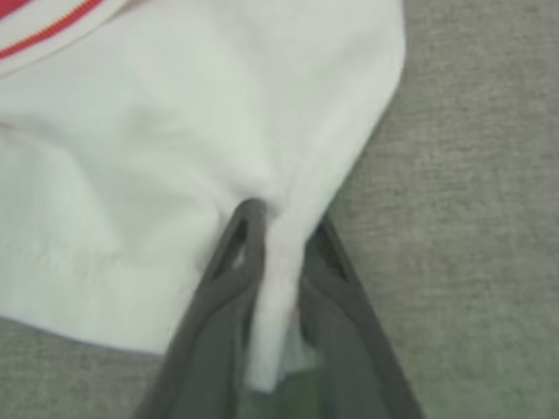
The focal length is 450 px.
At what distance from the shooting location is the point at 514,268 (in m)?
0.090

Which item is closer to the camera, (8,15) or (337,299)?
(337,299)

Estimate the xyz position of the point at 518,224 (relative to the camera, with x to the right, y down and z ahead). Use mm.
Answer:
(50, 3, 92)

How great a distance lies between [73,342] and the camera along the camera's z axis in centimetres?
9.7

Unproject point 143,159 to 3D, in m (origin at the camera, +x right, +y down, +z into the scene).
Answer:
(-0.030, -0.011, 0.097)

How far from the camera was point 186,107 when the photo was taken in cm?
9.9

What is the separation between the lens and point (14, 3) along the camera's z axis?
0.106 metres

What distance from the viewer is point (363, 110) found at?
0.318ft

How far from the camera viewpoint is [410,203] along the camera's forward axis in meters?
0.096

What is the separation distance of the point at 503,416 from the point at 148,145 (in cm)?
9.0

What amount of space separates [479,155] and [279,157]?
0.044 m

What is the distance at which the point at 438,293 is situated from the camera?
0.091m

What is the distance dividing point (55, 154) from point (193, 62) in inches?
1.46

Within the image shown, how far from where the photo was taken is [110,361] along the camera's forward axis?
95 millimetres

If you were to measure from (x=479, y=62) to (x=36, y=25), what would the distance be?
106mm

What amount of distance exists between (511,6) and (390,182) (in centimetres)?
5.6

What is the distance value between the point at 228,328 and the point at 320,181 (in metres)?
0.038

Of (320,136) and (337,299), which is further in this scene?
(320,136)

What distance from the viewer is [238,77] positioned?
10.0 cm

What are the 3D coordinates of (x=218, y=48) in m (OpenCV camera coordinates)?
(-0.014, -0.037, 0.101)
